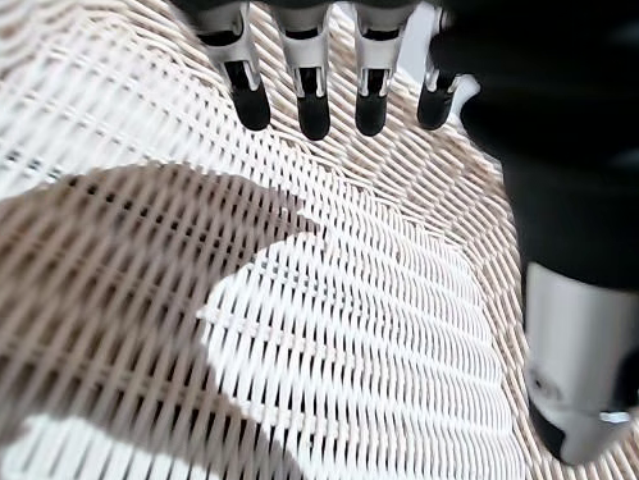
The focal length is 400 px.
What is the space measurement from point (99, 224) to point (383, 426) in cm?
14.8

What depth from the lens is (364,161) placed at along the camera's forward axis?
0.858ft

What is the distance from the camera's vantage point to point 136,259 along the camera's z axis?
149 millimetres

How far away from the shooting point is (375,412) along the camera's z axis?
18.7 cm

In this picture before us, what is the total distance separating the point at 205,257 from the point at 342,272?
8.0 cm

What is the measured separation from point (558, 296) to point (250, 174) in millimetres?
172

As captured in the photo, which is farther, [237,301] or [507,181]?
[237,301]

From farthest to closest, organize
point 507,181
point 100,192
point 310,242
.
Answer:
point 310,242
point 100,192
point 507,181

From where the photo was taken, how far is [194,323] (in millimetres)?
151

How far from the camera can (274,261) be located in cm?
19.3

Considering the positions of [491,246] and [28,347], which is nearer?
[28,347]

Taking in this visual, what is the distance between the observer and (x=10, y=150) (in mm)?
141

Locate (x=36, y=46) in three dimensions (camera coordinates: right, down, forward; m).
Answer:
(-0.117, -0.080, 0.166)

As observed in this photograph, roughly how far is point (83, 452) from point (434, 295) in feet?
0.68

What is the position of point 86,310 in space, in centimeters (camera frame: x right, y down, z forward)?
(-7.5, 2.3, 13.0)

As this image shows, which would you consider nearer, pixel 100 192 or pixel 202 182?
pixel 100 192

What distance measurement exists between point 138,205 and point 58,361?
2.60 inches

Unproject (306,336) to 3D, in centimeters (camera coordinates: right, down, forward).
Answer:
(-0.6, 4.4, 18.3)

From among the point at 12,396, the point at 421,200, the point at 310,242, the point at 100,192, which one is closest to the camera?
the point at 12,396

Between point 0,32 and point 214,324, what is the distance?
0.13 m

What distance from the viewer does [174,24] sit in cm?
21.0

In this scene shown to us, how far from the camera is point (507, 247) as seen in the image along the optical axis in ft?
1.01

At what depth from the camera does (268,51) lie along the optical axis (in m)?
0.22
